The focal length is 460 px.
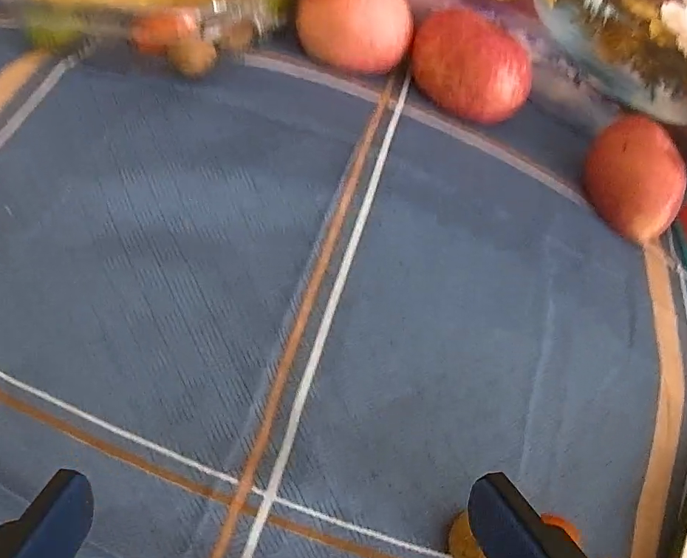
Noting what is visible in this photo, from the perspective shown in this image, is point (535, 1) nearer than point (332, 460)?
No

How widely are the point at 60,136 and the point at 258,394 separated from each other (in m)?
0.169

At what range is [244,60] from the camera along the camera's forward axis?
250mm

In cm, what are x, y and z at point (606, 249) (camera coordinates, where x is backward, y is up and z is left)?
(-25.0, 2.3, -16.6)

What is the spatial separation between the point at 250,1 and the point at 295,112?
0.225 ft

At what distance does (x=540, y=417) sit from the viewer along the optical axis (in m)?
0.185

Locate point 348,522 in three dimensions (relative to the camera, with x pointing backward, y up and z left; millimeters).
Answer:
(-147, -87, -4)

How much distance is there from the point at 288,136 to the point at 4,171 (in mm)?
148

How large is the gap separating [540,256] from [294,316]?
0.138 m

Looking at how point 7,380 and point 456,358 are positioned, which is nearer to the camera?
point 7,380

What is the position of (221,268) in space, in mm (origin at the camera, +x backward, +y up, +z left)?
(-181, 5, 50)

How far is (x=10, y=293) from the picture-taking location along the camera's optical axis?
0.152 m

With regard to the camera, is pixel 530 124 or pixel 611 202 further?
pixel 530 124

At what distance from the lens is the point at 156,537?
127mm

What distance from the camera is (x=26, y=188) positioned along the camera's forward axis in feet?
0.578

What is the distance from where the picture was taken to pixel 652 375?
21.3 cm

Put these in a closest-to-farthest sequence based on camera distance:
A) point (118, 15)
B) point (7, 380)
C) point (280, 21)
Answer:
1. point (7, 380)
2. point (118, 15)
3. point (280, 21)

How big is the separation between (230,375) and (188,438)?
2.9 centimetres

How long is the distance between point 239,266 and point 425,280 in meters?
0.081

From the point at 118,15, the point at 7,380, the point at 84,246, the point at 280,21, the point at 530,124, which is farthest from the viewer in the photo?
the point at 530,124

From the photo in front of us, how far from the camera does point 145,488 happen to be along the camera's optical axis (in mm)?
134

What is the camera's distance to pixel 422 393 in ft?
0.582

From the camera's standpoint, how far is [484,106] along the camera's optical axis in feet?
0.825
